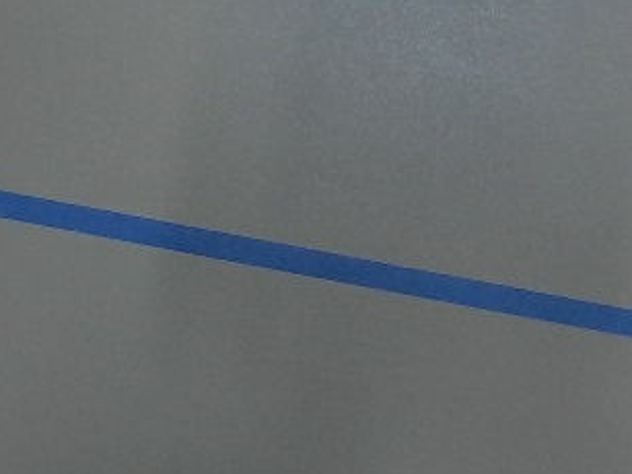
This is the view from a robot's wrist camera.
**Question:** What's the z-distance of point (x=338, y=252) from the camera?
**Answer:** 349 mm, roughly.

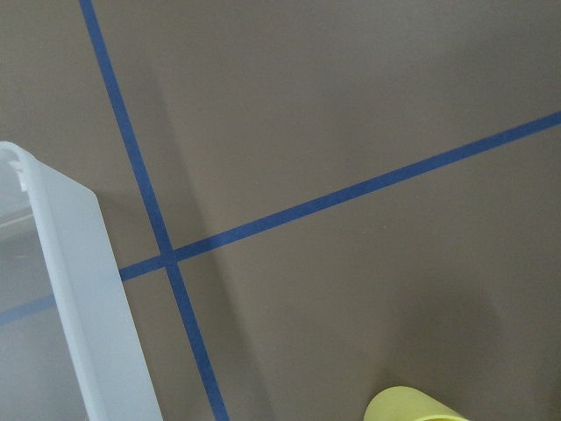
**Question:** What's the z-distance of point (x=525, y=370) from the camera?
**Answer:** 305 mm, roughly.

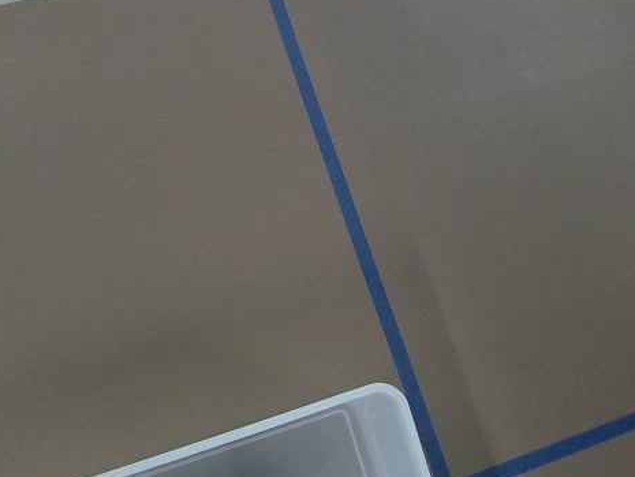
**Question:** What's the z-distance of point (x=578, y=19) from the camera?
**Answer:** 490 mm, roughly.

